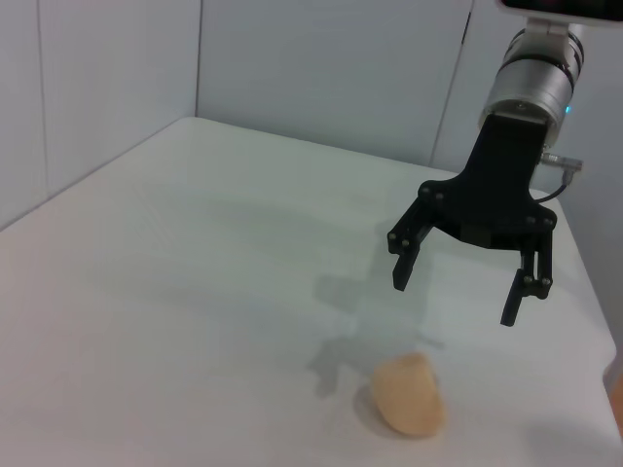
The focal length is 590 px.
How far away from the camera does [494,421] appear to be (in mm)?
449

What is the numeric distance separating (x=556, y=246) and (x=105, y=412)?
56.8cm

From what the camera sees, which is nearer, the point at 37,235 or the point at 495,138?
the point at 495,138

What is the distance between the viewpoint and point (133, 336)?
47.1 cm

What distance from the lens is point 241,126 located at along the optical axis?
3.184 ft

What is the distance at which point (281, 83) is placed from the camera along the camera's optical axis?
92.5 cm

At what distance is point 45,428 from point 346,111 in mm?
672

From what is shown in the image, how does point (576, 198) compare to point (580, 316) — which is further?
point (576, 198)

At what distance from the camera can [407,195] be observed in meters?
0.810

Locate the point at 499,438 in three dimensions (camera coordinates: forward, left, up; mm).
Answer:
(436, -142, -147)

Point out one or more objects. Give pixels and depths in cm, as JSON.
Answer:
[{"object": "wall", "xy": [293, 57], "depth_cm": 90.5}, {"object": "pastry", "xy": [409, 394], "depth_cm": 41.5}]

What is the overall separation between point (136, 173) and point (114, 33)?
6.45 inches

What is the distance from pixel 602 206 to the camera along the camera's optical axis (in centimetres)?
91.1

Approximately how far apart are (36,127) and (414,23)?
53.2cm

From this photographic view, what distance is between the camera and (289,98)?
3.066 feet

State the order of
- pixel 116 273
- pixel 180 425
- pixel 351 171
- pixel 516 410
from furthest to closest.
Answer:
pixel 351 171 → pixel 116 273 → pixel 516 410 → pixel 180 425

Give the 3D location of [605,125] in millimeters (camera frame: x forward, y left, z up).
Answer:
(860, -432, 158)

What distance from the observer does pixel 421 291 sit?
59.6cm
